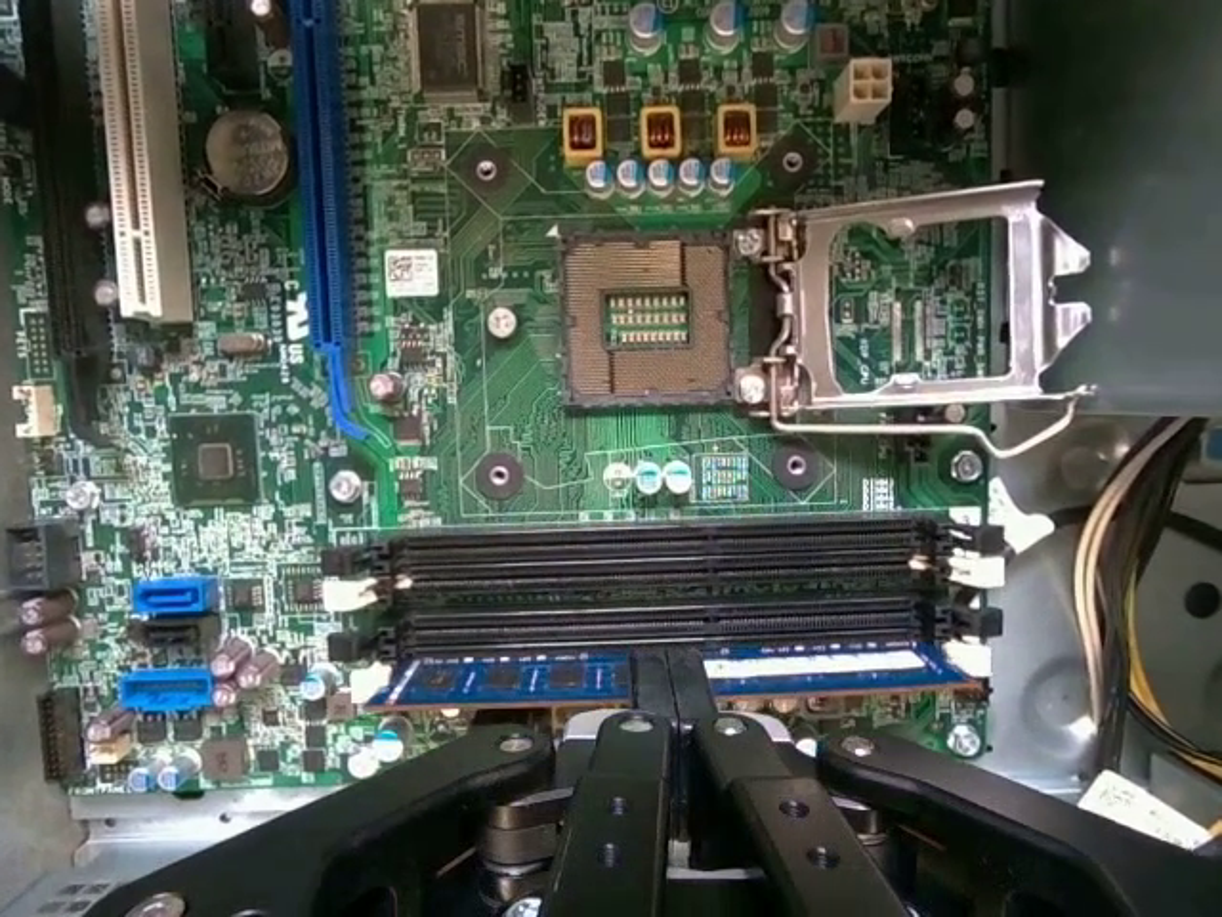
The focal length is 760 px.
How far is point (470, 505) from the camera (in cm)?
19.2
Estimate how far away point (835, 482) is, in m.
0.192
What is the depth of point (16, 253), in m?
0.185
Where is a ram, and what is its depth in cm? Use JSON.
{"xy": [501, 677], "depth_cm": 17.9}
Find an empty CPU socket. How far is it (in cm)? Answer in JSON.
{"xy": [640, 318], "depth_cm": 18.7}
